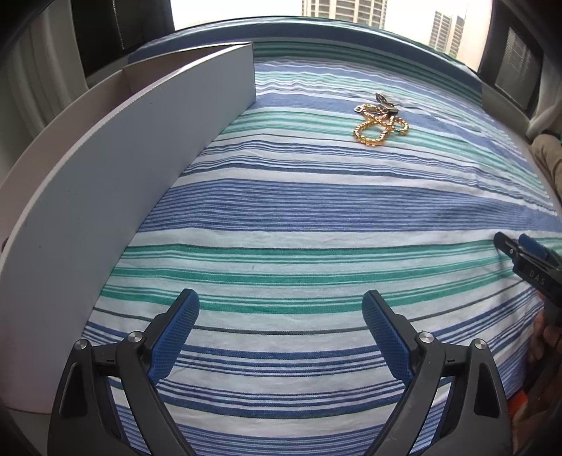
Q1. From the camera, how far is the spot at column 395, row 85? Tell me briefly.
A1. Depth: 37.3 centimeters.

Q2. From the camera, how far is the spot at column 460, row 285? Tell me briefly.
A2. Depth: 13.9 centimeters.

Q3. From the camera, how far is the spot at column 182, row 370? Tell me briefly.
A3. Depth: 11.3 centimeters.

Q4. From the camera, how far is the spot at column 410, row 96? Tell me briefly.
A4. Depth: 34.2 centimeters.

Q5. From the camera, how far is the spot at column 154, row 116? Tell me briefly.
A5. Depth: 14.7 centimeters.

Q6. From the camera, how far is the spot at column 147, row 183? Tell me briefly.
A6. Depth: 17.1 centimeters.

